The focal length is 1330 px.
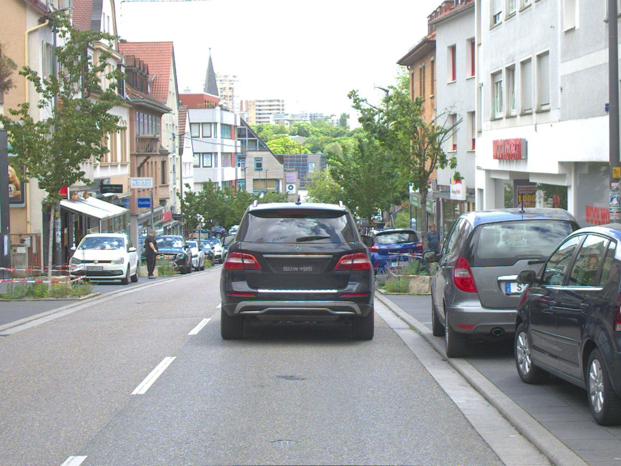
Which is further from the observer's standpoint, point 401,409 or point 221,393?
point 221,393

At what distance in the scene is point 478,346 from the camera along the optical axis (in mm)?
14203

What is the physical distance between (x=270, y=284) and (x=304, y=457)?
7.06m

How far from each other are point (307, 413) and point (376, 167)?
39124 millimetres

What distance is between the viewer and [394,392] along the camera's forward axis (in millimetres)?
12001

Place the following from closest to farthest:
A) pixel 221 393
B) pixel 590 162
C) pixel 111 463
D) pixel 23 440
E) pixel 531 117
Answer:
1. pixel 111 463
2. pixel 23 440
3. pixel 221 393
4. pixel 590 162
5. pixel 531 117

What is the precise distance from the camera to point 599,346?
9750mm

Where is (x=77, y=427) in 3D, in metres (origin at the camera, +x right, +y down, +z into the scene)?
(-1.72, 1.43, 9.85)

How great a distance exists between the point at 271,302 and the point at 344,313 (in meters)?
0.87

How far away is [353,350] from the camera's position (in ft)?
52.0

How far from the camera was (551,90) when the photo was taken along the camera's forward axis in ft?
113

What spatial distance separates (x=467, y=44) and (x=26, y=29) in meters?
17.9

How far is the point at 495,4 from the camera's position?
43611 millimetres

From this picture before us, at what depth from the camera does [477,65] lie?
171 ft

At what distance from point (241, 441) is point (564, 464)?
2.24 metres

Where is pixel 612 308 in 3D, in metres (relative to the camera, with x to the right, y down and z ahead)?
(2.11, 0.52, 9.26)

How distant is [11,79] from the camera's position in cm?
3957

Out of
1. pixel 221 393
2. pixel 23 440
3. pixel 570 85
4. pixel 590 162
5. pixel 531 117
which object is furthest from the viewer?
pixel 531 117

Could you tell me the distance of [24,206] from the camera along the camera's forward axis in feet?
155

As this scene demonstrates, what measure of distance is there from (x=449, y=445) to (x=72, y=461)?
258 centimetres

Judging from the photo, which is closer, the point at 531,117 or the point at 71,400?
the point at 71,400

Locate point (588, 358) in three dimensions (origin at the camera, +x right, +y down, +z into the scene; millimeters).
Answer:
(2074, 931, 9944)

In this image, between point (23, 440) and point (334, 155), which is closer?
point (23, 440)
